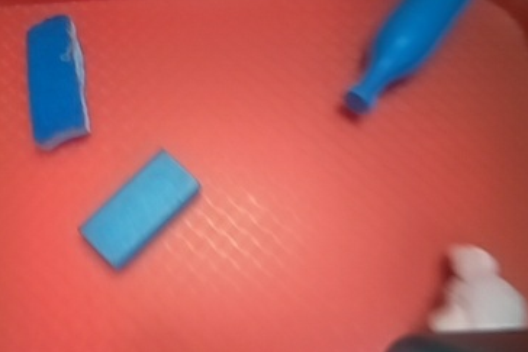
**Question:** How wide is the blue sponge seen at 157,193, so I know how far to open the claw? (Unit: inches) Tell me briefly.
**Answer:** The estimated width of the blue sponge seen at 157,193 is 1 inch.

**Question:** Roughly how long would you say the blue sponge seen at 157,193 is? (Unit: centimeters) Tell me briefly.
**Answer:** The estimate for the length of the blue sponge seen at 157,193 is 6 centimeters.

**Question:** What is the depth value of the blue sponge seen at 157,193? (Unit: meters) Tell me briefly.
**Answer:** The distance between the lens and the blue sponge seen at 157,193 is 0.25 meters.

